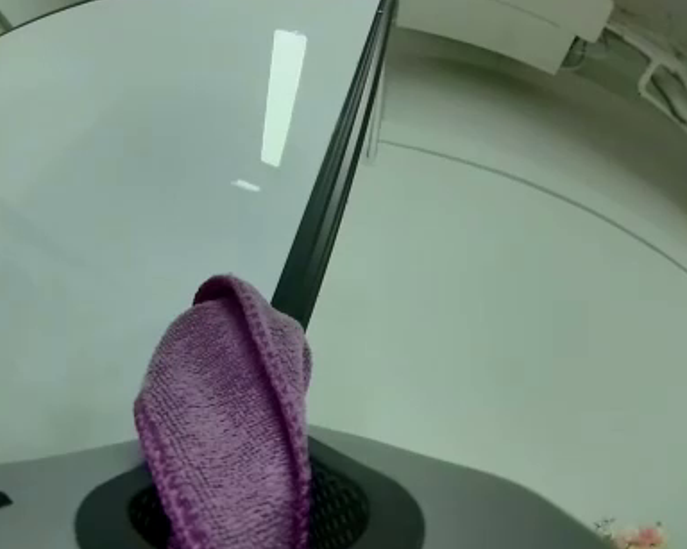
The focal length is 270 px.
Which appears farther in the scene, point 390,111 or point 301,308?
point 390,111

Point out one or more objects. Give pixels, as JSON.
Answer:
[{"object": "purple knitted cloth", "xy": [226, 449]}]

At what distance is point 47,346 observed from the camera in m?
0.095

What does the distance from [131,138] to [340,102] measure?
158 millimetres

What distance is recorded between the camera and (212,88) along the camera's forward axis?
178mm

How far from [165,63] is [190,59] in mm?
26

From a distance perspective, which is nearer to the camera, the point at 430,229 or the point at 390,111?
the point at 430,229

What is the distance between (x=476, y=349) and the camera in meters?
0.817

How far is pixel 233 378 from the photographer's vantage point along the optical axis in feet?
0.227

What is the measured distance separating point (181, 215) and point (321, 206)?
81 mm

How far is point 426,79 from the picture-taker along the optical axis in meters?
1.289

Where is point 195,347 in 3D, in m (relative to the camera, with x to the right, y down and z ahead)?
(-0.044, 0.023, 0.072)

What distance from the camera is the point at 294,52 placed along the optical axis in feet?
0.678

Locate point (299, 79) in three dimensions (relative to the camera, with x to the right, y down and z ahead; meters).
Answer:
(-0.026, -0.155, 0.191)

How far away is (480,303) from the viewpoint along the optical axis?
869 millimetres

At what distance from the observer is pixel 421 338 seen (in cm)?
82.0

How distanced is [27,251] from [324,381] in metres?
0.747

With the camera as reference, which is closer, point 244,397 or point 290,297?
point 244,397
